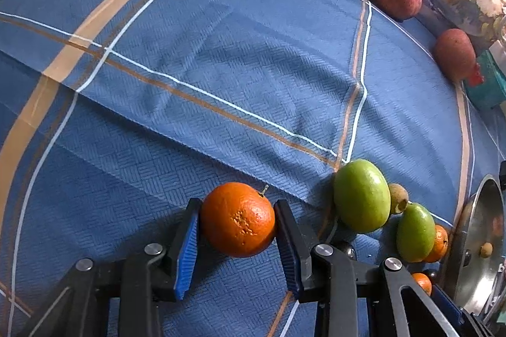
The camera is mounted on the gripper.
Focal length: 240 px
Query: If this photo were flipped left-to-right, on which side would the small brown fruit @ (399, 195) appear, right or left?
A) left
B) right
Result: A
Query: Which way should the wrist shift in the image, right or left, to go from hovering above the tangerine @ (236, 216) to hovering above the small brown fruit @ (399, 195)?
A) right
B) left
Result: A
